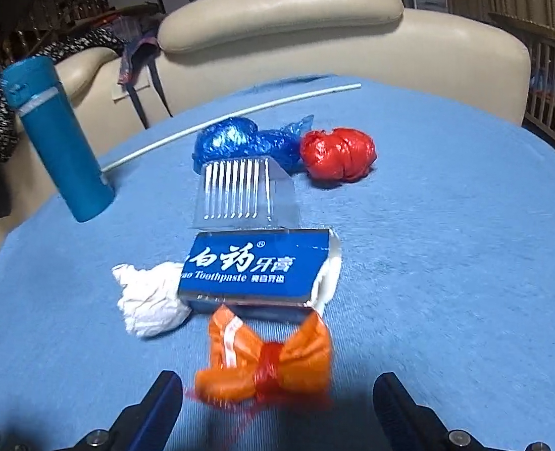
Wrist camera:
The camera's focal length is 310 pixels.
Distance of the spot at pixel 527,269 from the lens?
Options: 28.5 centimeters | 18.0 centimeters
18.0 centimeters
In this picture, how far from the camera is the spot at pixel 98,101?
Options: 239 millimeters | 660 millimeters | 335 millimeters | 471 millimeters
660 millimeters
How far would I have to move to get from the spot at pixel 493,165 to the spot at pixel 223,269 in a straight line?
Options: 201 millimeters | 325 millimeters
325 millimeters
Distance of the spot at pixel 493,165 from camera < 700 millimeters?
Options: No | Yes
Yes
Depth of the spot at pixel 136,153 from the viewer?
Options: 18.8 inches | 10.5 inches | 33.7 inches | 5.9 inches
18.8 inches
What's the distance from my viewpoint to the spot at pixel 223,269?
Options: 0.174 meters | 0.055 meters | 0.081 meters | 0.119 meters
0.174 meters
